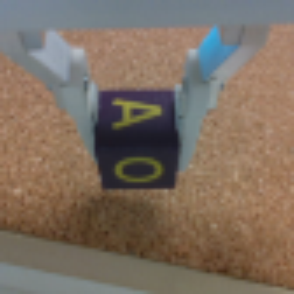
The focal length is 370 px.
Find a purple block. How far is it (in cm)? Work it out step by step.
Position in the image: (138, 141)
Endpoints: (96, 140), (176, 140)
Size in pixels = 176 - 96 = 80 px
Real size ≈ 3.5 cm
Distance = focal length × real size / size in pixels = 370 × 3.5 / 80 = 16.2 cm
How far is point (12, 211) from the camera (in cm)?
19.6
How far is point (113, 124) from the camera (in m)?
0.164
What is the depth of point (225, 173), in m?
0.243
